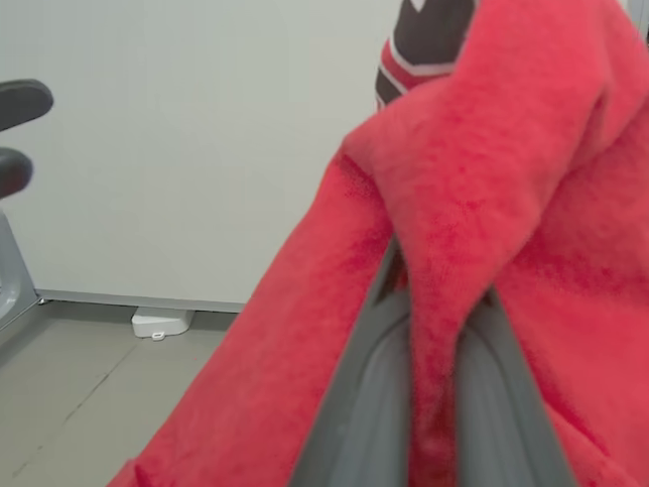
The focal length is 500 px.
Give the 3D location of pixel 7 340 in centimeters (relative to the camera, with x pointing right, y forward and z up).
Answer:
(-56.1, 102.5, -17.1)

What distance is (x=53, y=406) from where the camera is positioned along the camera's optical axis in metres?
0.86

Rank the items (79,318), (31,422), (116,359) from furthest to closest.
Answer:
1. (79,318)
2. (116,359)
3. (31,422)

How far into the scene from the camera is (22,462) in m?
0.78

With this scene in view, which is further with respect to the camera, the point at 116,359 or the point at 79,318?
the point at 79,318

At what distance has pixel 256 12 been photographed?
25.36 inches

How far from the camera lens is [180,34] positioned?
688 millimetres

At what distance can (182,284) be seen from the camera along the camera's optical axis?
91.7 centimetres

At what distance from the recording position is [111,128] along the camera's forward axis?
0.79 m

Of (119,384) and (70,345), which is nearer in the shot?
(119,384)

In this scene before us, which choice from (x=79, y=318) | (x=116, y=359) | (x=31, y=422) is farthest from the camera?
(x=79, y=318)

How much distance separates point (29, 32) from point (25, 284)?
17.99 inches

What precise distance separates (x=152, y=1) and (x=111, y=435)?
23.88 inches

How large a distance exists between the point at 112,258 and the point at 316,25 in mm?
543

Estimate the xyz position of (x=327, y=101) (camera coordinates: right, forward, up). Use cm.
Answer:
(0.2, 67.7, 19.4)

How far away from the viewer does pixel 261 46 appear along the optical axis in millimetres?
665

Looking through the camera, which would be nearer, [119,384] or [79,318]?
[119,384]

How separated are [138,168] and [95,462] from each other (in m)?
0.41

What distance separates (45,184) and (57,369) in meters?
0.31

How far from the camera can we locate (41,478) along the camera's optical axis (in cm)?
75.3

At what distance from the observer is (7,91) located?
145mm

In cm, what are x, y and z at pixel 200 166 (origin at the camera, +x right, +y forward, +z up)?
(-18.3, 78.5, 11.6)

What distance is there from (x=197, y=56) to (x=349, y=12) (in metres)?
0.22
